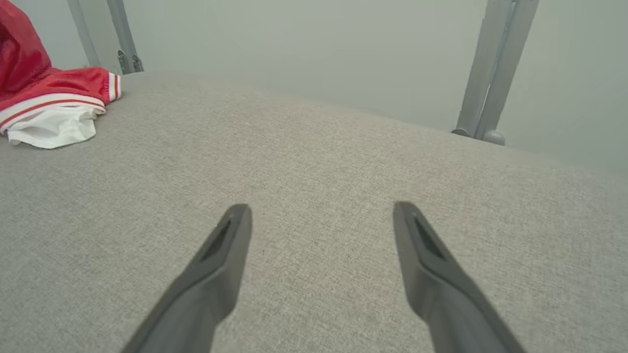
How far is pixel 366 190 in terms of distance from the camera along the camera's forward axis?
0.289 metres

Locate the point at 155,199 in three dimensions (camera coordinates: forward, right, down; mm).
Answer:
(280, -127, 19)

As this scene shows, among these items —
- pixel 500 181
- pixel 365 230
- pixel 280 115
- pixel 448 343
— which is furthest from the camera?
pixel 280 115

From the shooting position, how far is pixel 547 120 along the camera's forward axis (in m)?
0.588

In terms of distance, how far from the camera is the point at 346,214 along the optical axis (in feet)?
0.869

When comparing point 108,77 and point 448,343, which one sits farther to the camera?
point 108,77

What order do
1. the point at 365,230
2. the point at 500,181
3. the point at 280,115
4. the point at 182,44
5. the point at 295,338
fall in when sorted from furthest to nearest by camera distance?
1. the point at 182,44
2. the point at 280,115
3. the point at 500,181
4. the point at 365,230
5. the point at 295,338

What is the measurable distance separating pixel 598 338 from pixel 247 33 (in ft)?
2.539

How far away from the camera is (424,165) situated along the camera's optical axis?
323 millimetres

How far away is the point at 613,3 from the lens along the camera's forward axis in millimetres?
475

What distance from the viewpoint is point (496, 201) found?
0.282 meters

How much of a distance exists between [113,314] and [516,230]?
27.0cm

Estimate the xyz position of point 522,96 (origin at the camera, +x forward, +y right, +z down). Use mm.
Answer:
(590, 345, -133)

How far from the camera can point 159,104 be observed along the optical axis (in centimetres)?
43.4

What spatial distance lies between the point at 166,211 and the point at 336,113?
0.736 ft

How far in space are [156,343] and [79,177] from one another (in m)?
0.302

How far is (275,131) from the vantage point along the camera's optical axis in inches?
14.63

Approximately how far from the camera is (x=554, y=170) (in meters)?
0.332

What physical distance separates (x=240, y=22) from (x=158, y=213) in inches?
24.56

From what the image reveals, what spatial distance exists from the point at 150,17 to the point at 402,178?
865 mm

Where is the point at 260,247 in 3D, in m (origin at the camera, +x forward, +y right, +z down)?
(0.237, -0.036, 0.048)

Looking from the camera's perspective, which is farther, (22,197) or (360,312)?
(22,197)
